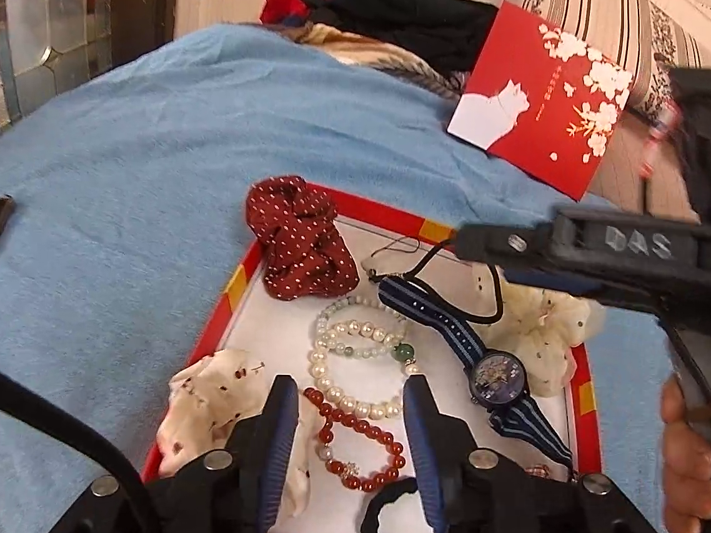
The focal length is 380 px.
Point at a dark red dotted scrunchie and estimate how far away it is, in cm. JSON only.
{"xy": [290, 217], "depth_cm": 25.0}
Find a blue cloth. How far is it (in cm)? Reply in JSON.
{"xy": [127, 177], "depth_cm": 29.9}
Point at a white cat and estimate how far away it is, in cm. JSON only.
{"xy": [481, 120], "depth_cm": 49.0}
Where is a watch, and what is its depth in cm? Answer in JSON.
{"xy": [498, 380], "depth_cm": 23.4}
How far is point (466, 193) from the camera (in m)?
0.386
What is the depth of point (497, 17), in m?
0.418
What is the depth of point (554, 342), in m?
0.252
